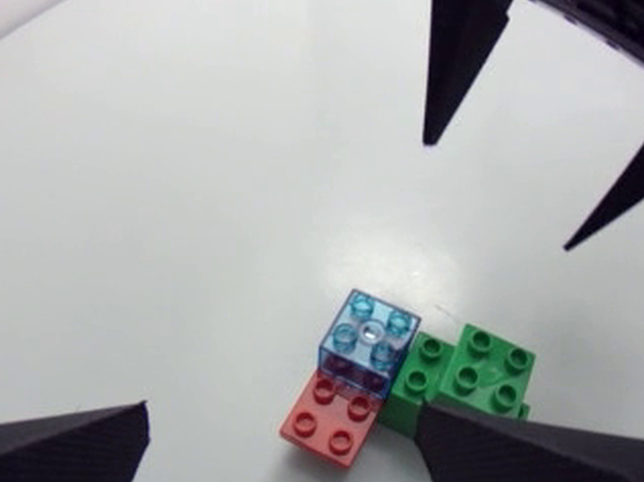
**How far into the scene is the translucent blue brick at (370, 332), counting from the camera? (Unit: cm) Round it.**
approx. 18cm

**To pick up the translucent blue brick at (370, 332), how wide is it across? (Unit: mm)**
approx. 32mm

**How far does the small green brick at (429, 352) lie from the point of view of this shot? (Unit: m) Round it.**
approx. 0.18m

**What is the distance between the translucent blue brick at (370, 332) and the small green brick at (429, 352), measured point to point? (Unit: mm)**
approx. 26mm

